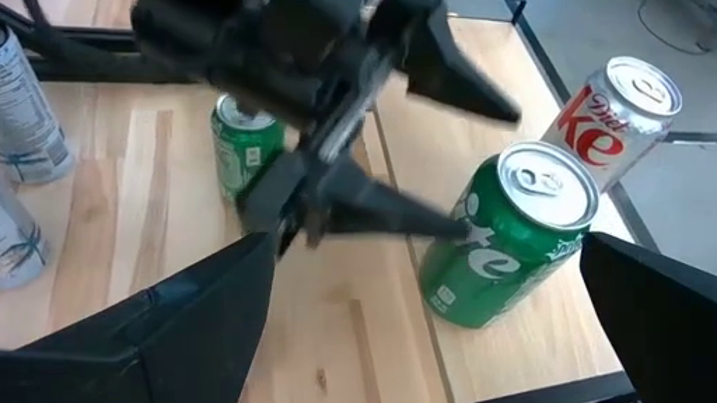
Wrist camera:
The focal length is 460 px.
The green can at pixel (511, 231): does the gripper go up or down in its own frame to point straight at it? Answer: down
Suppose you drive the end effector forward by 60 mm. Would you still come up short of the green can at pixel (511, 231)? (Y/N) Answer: Y
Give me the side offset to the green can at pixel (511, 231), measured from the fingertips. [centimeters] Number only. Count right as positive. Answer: 4
